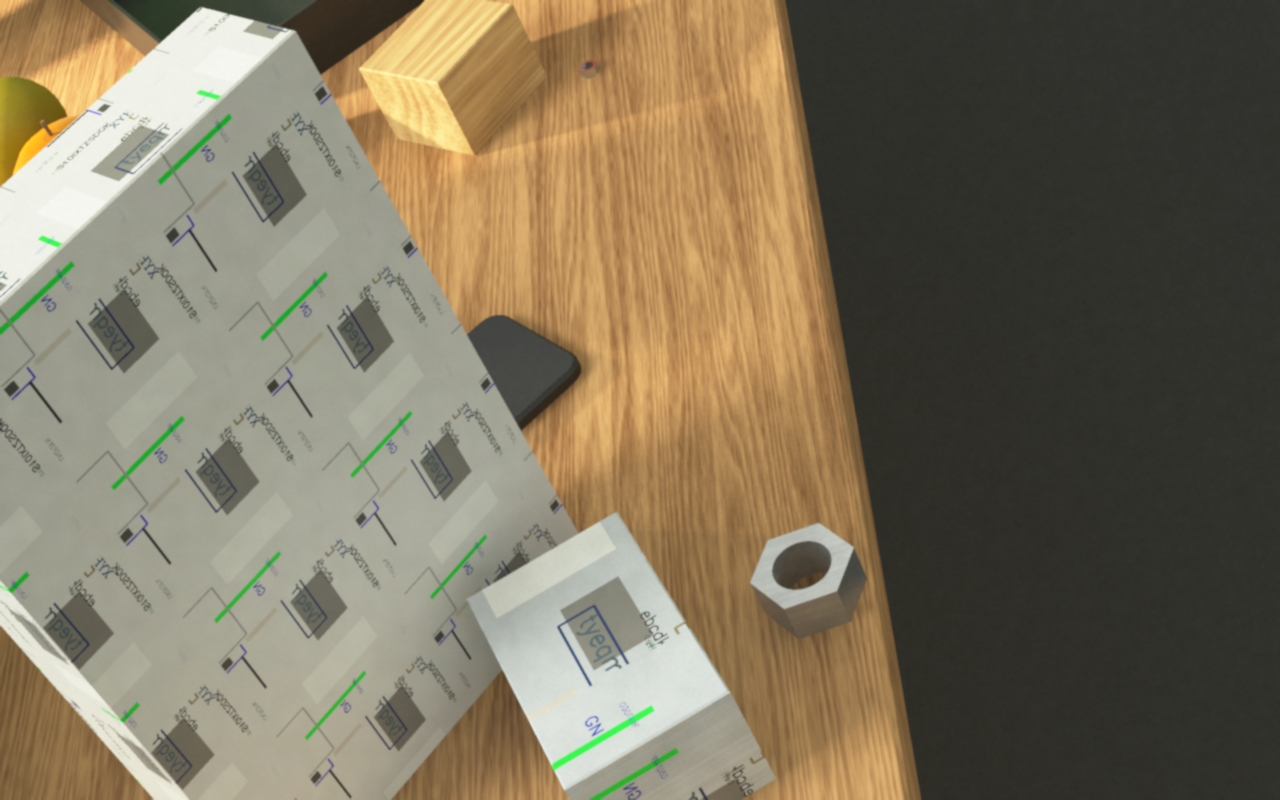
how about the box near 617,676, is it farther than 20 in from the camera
yes
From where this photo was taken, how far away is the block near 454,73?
Depth: 45.6 in.
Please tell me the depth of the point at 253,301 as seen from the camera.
It's roughly 30.0 in from the lens.
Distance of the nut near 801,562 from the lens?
Roughly 34.9 in from the viewpoint.
